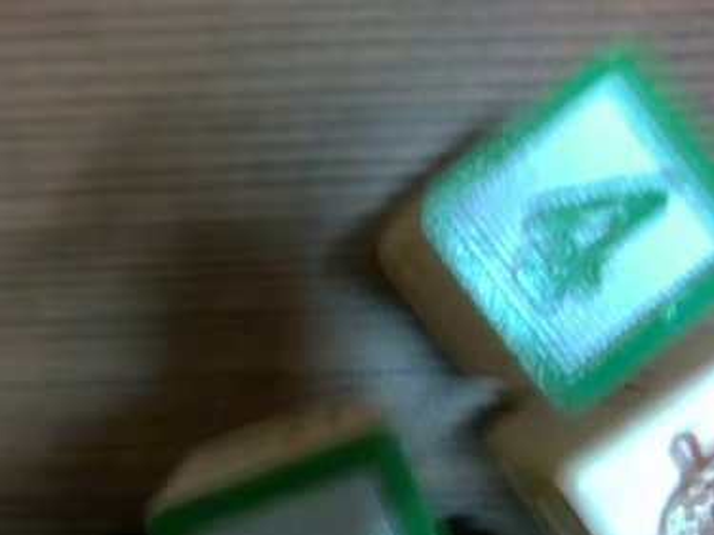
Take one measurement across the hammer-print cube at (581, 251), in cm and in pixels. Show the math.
Physical size ≈ 2.9 cm
Endpoints: (496, 137), (656, 350)
Size in the image = √((656 - 496)² + (350 - 137)²) = 266 px
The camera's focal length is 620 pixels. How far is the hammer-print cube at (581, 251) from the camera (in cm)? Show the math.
Distance from the camera = focal length · physical size / size in the image = 620 · 2.9 / 266 = 6.8 cm
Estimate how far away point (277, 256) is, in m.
0.098
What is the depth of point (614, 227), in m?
0.067
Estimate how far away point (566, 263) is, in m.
0.067
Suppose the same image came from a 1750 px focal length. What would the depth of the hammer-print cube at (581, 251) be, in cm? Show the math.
Distance from the camera = focal length · physical size / size in the image = 1750 · 2.9 / 266 = 19.1 cm
